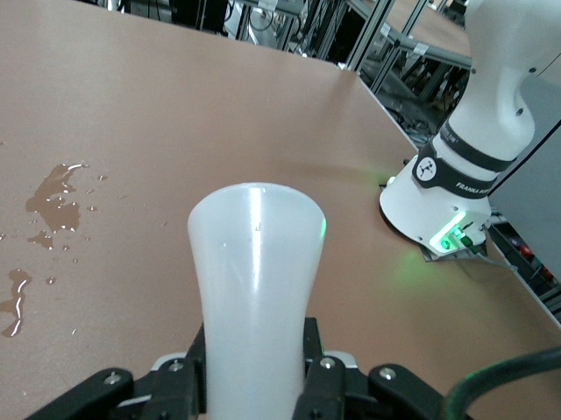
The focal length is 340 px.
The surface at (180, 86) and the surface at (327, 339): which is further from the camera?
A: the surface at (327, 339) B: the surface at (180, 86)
B
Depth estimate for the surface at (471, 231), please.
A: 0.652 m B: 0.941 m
A
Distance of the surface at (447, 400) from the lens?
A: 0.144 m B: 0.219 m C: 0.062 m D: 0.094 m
D
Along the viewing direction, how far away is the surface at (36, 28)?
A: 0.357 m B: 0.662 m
B
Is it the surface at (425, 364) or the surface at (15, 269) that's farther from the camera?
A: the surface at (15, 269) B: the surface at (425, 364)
B
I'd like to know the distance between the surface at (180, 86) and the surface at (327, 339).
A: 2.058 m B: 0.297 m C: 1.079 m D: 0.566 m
D
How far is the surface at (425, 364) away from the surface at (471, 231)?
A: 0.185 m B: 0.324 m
B
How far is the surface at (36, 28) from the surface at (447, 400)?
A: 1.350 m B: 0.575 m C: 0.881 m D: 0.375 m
C
